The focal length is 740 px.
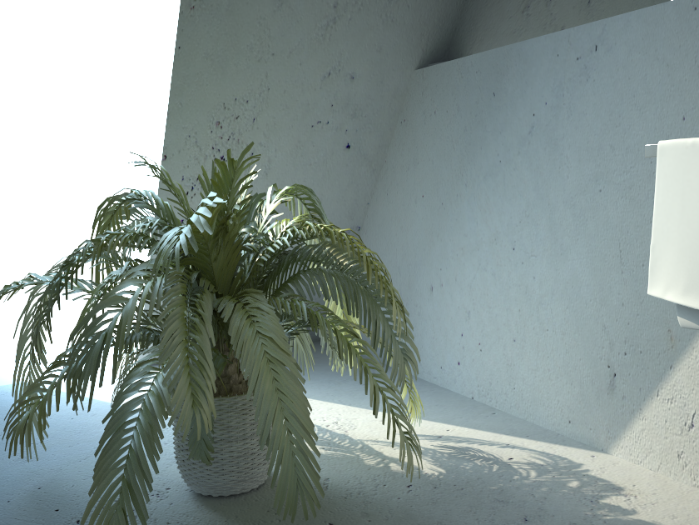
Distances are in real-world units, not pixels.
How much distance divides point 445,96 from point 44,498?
6.00 feet

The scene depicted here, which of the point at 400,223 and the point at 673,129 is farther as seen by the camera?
the point at 400,223

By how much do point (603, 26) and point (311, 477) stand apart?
1.42 metres

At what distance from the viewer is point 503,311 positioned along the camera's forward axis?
2.49 meters

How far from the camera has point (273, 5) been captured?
96.4 inches

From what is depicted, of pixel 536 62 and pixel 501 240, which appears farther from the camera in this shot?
pixel 501 240

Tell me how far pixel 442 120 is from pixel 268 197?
0.94 meters

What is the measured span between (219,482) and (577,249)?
120 centimetres

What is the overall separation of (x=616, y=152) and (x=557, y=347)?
63 centimetres

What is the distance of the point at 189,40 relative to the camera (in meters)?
2.42

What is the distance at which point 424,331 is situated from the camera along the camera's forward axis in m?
2.94

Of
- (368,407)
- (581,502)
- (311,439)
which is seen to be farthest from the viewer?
(368,407)

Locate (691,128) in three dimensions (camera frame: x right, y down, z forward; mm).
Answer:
(840, -329, 1784)

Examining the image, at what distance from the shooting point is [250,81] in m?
2.61

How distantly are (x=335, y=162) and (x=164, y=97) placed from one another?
2.45ft

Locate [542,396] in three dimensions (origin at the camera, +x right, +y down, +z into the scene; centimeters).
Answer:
(62, 43, 235)

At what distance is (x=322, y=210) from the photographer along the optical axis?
6.80ft

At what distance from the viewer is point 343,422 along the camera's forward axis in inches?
97.4

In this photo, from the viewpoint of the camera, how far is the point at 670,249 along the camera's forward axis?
1.62 m

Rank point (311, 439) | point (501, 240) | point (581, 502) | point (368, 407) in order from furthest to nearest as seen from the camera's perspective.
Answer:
point (368, 407) → point (501, 240) → point (581, 502) → point (311, 439)

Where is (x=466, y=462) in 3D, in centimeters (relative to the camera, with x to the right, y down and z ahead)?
(33, 57, 209)

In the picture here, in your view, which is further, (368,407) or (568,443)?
(368,407)

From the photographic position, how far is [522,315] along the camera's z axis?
2405mm
